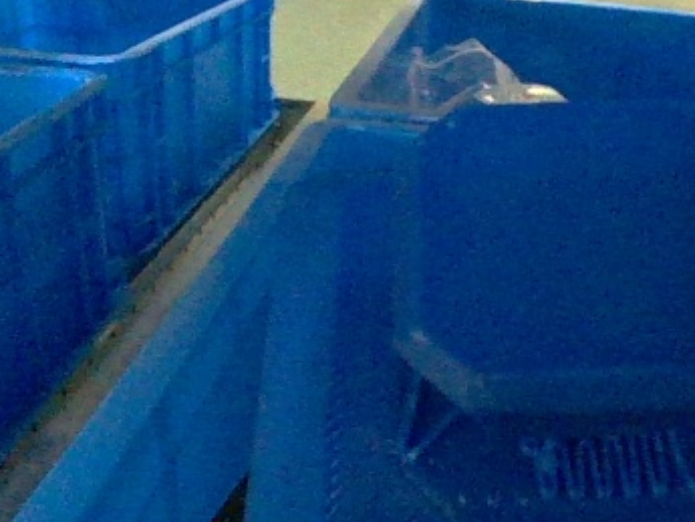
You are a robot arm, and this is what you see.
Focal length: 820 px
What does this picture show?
It is a grainy close-up view of several blue plastic bins, one of which has something clear and shiny in it.

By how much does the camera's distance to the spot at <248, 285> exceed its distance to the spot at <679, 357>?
Around 277 mm deeper.

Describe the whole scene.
Blue plastic containers fill most of the view, with a narrow gap running diagonally between those on the left and those on the right. A clear, crinkled item that looks like plastic wrapping is visible near the top, and a pale yellowish surface shows in the background. The image is dim and grainy.

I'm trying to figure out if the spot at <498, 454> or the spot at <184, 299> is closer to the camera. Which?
The spot at <498, 454> is nearer the lens.

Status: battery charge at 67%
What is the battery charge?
The battery charge is 67%.

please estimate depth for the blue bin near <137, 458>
I'd say 243 mm.

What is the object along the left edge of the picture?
It is a blue plastic bin with ribbed sides.

